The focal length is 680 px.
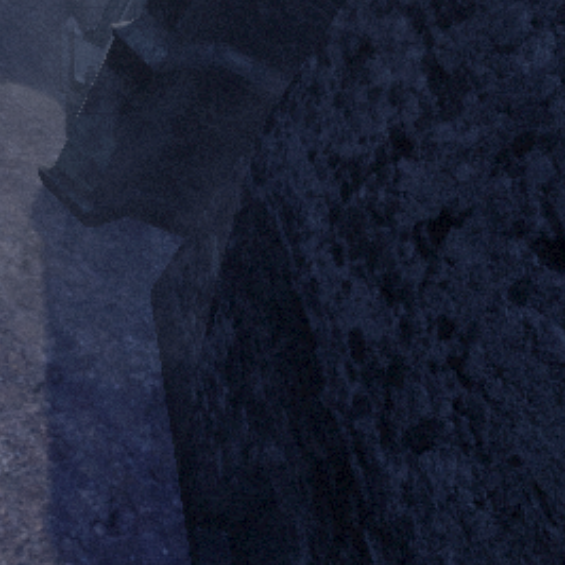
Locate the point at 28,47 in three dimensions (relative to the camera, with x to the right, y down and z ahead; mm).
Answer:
(-4233, -3761, 11572)

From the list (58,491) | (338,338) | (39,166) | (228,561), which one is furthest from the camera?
(39,166)

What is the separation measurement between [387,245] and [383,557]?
7.43 ft

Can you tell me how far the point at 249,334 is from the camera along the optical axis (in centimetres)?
653

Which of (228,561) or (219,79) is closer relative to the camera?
(228,561)

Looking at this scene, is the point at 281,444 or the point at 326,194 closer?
the point at 281,444

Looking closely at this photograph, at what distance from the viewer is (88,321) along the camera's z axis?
25.5 feet

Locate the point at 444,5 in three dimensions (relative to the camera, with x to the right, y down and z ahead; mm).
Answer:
(1187, -2029, 5698)

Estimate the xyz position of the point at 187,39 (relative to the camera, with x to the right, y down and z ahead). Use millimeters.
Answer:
(-1113, -2653, 8102)

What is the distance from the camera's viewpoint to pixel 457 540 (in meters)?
3.94

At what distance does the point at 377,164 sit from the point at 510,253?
1713 mm

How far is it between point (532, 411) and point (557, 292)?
675 mm

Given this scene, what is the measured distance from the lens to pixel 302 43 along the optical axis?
924 centimetres

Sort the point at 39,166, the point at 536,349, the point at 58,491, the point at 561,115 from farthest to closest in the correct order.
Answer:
the point at 39,166 → the point at 58,491 → the point at 561,115 → the point at 536,349

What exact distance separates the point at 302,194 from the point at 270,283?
86 centimetres

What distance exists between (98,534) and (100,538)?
45mm

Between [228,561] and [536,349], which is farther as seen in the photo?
[228,561]

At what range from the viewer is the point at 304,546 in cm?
499

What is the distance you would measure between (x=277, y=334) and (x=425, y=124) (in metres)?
2.09

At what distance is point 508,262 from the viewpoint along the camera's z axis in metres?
4.31

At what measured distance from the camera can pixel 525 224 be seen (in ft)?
14.1

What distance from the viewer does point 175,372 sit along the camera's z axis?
25.0ft

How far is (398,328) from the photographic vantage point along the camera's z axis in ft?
16.1
